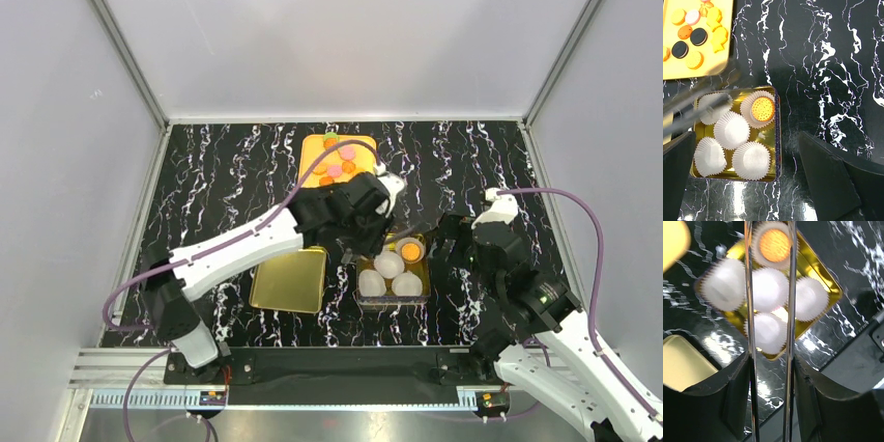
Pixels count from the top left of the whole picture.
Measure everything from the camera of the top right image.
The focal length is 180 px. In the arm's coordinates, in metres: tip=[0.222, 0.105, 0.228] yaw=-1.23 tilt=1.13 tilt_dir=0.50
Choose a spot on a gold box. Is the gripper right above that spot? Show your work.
Gold box: pixel (777, 138)
Where the gripper would land: (784, 147)
Gap right in the image ≈ -0.005 m
Gap up in the image ≈ 0.013 m
Image right, in the arm's axes = (cos(yaw), sin(yaw)) = (cos(-1.23), sin(-1.23)) = (0.334, -0.942)
Image up, in the arm's axes = (-sin(yaw), cos(yaw)) = (0.942, 0.334)
Move = gap right · image right + gap up · image up = -0.005 · (0.334, -0.942) + 0.013 · (0.942, 0.334) = (0.011, 0.009) m
Goal = tip + move = (0.222, 0.105) + (0.011, 0.009) = (0.233, 0.114) m
Distance to move = √(0.011² + 0.009²) = 0.014 m
Lined up (within 0.02 m)? 0.014 < 0.02, so yes
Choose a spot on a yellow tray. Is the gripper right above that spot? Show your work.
Yellow tray: pixel (691, 71)
Where the gripper would land: (784, 147)
Gap right in the image ≈ -0.219 m
Gap up in the image ≈ 0.190 m
Image right, in the arm's axes = (cos(yaw), sin(yaw)) = (cos(-1.23), sin(-1.23)) = (0.334, -0.942)
Image up, in the arm's axes = (-sin(yaw), cos(yaw)) = (0.942, 0.334)
Move = gap right · image right + gap up · image up = -0.219 · (0.334, -0.942) + 0.190 · (0.942, 0.334) = (0.106, 0.270) m
Goal = tip + move = (0.222, 0.105) + (0.106, 0.270) = (0.328, 0.375) m
Distance to move = √(0.106² + 0.270²) = 0.290 m
Lined up (within 0.02 m)? 0.290 ≥ 0.02, so no
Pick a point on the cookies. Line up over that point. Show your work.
Cookies: pixel (693, 39)
Where the gripper would land: (784, 147)
Gap right in the image ≈ -0.211 m
Gap up in the image ≈ 0.274 m
Image right, in the arm's axes = (cos(yaw), sin(yaw)) = (cos(-1.23), sin(-1.23)) = (0.334, -0.942)
Image up, in the arm's axes = (-sin(yaw), cos(yaw)) = (0.942, 0.334)
Move = gap right · image right + gap up · image up = -0.211 · (0.334, -0.942) + 0.274 · (0.942, 0.334) = (0.188, 0.290) m
Goal = tip + move = (0.222, 0.105) + (0.188, 0.290) = (0.410, 0.395) m
Distance to move = √(0.188² + 0.290²) = 0.346 m
Lined up to begin with (within 0.02 m)? 0.346 ≥ 0.02, so no
